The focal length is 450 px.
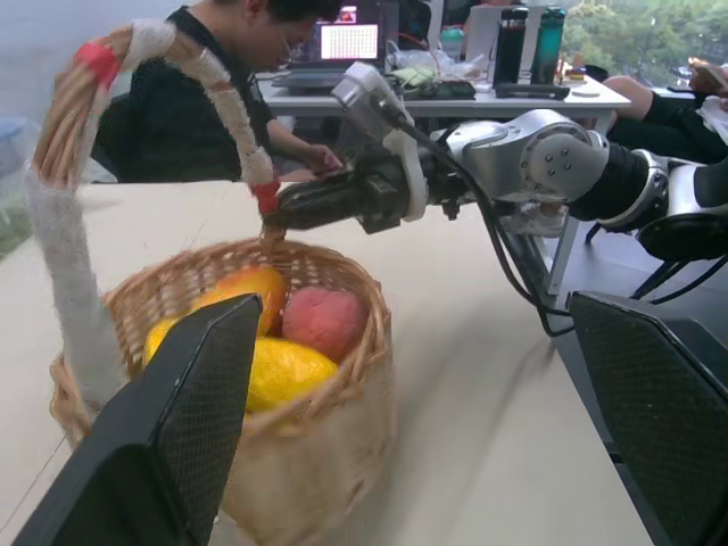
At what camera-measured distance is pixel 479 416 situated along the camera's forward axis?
32.2cm

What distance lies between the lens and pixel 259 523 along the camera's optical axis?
21.5 cm

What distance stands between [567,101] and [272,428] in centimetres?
115.0

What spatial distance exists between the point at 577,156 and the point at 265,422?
27.5 cm

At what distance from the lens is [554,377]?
35.2 centimetres

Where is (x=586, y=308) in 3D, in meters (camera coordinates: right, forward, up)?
(0.048, 0.097, -0.007)

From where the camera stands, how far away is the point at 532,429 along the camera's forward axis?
0.31 metres

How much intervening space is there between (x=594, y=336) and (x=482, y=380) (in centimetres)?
27.2

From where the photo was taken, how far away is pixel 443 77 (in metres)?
1.21

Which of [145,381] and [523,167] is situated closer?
[145,381]

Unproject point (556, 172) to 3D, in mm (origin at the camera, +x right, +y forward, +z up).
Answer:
(138, 320, 73)

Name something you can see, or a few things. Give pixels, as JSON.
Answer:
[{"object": "person", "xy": [171, 120]}]

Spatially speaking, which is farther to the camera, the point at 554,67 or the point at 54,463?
the point at 554,67

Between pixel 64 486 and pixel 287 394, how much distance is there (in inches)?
7.02

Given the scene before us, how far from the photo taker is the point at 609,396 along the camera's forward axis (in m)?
0.09

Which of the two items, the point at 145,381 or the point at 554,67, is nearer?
the point at 145,381

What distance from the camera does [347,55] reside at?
47.51 inches

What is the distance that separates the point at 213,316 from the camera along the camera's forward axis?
0.264ft
